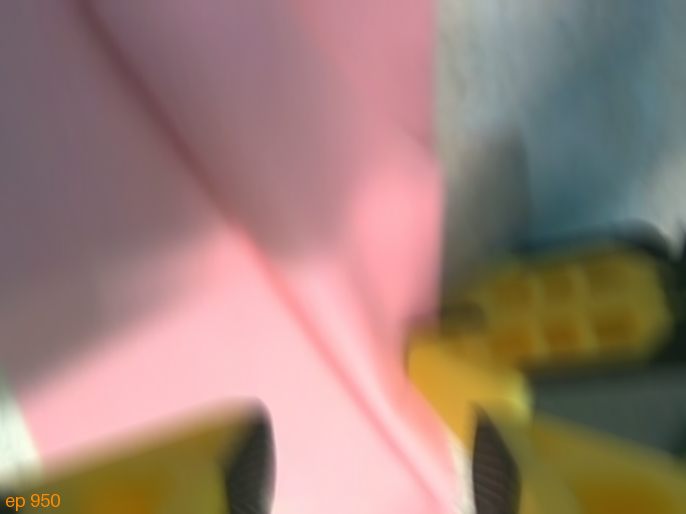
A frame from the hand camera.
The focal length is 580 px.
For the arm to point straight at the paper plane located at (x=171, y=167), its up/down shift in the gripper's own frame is 3.6 cm up.
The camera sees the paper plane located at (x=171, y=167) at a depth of 10.2 cm.
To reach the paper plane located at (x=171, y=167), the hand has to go left.
